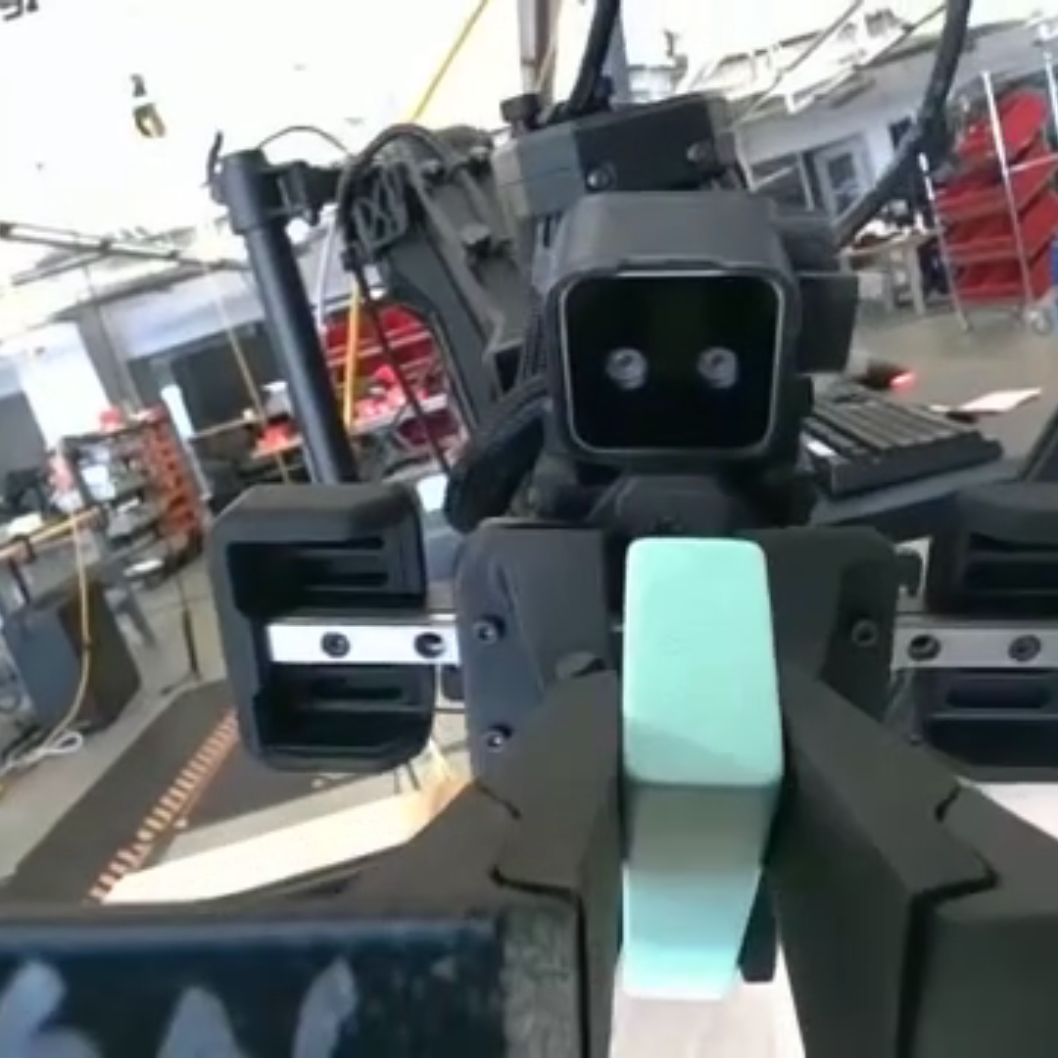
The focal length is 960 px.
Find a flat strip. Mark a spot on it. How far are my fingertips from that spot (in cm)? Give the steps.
Where the fingertips would meet: at (690, 704), depth ≈ 11.0 cm
Flat strip: at (697, 706), depth ≈ 9.3 cm
Ahead = object depth - fingertip depth = 9.3 - 11.0 = -1.7 cm
Right of the fingertips ≈ -0.1 cm
Down from the fingertips ≈ -0.3 cm
Distance = sqrt(ahead^2 + right^2 + down^2) = sqrt((-1.7)^2 + (-0.1)^2 + (-0.3)^2) = 1.7 cm
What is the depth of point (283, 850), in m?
0.677
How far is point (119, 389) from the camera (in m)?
4.983
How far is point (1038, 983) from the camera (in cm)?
4.9
